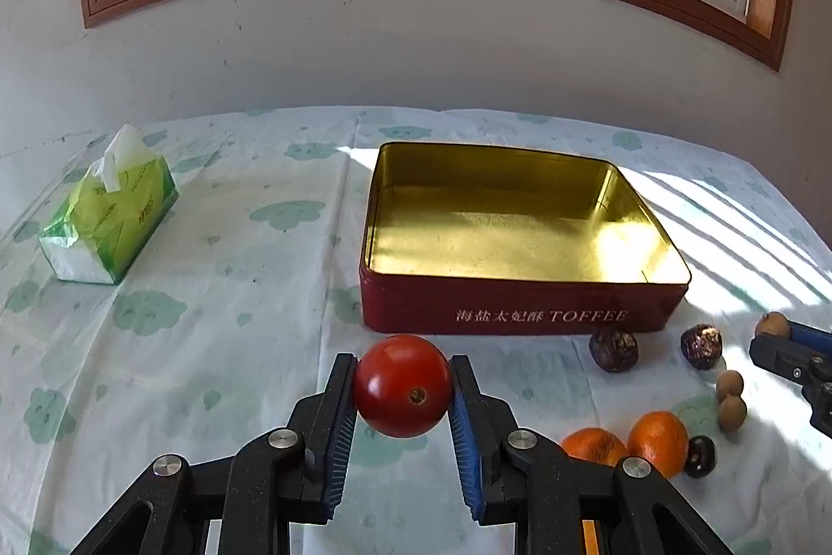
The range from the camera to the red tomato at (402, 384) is 0.099 m.
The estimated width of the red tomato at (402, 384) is 0.027 m.
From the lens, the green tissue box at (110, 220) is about 0.260 m away.
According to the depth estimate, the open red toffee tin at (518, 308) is 0.227 m from the camera.
